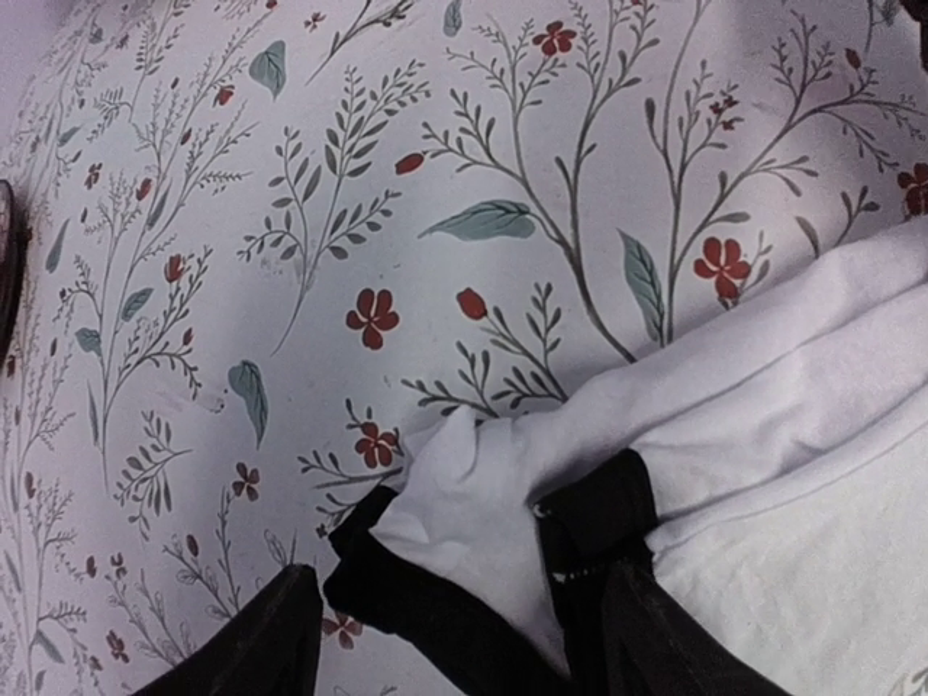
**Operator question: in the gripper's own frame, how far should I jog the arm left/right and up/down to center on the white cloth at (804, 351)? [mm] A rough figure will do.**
right by 75, up by 46

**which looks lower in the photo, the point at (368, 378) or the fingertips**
the fingertips

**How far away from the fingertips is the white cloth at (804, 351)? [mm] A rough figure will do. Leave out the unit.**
90

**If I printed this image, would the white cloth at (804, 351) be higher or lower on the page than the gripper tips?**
higher

